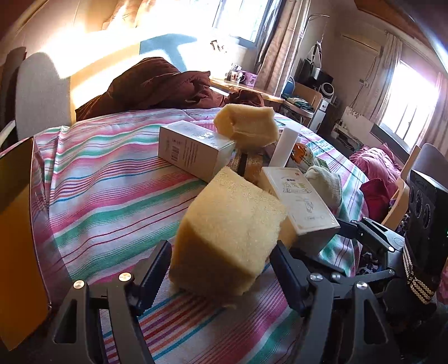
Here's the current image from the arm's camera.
I need the width of the small box at x=196, y=149. Round it.
Around 6 centimetres
Distance of the small box at x=196, y=149 from the lens? Round it.
Around 20 centimetres
